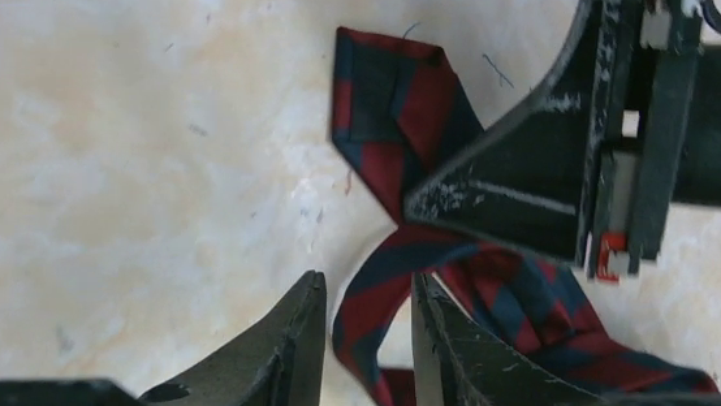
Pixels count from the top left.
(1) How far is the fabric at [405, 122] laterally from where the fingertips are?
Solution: right: 1.7 cm
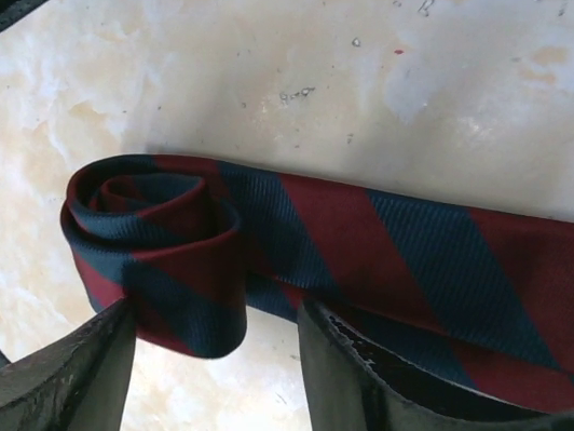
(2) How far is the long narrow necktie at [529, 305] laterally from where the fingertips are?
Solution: right: 7.6 cm
